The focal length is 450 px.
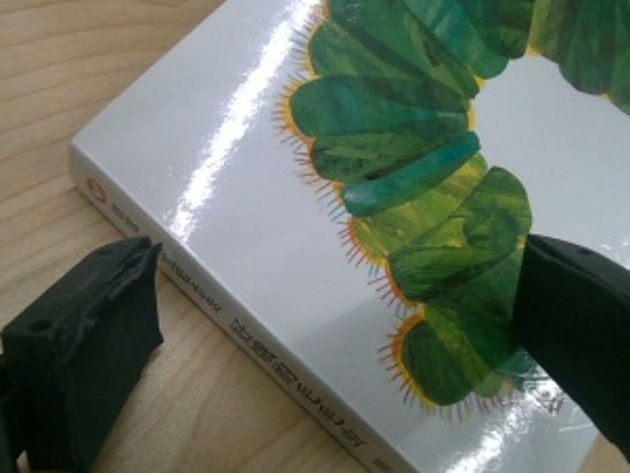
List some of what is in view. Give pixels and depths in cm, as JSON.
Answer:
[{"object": "book", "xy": [430, 107], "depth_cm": 10.6}]

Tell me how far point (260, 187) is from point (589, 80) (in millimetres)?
94

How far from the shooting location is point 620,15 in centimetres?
13.1

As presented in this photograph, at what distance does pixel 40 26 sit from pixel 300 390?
0.132m

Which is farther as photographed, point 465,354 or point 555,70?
point 555,70

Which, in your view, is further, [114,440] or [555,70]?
[555,70]

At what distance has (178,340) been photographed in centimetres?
10.2

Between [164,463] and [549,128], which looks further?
[549,128]

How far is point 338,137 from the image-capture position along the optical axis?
100mm

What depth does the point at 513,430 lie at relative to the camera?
9.1 centimetres

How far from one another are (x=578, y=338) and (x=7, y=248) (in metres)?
0.115

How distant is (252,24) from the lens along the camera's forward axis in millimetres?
101

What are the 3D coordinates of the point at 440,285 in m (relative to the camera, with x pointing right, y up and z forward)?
(0.026, -0.010, 0.096)

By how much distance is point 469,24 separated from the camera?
11.5 centimetres

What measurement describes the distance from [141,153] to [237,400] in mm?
58

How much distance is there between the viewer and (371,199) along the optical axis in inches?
3.86

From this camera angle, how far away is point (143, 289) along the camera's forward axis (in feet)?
0.252

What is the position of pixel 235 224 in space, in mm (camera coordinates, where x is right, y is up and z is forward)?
(-16, 2, 90)
